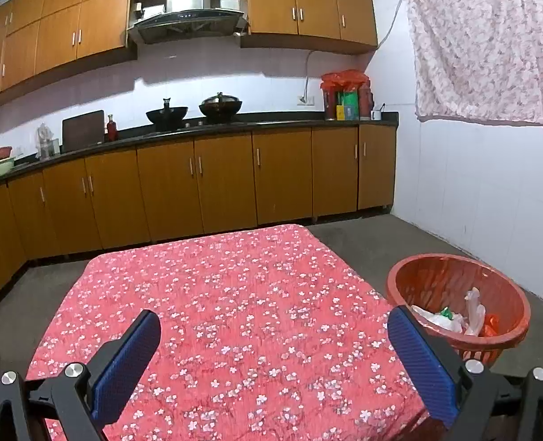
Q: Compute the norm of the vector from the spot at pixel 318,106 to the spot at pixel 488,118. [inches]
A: Close to 59.3 in.
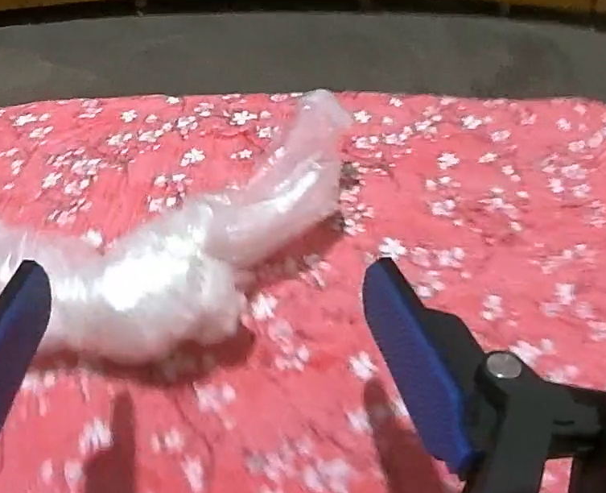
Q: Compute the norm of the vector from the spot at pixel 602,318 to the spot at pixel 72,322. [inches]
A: Close to 8.2 in.
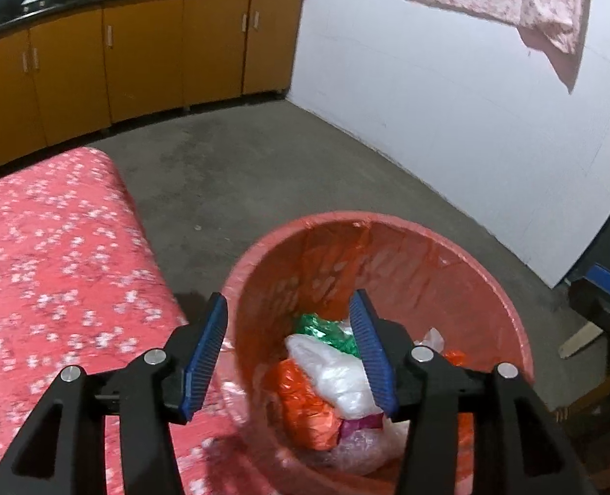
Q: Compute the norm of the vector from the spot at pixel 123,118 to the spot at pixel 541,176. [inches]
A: Close to 76.3 in.
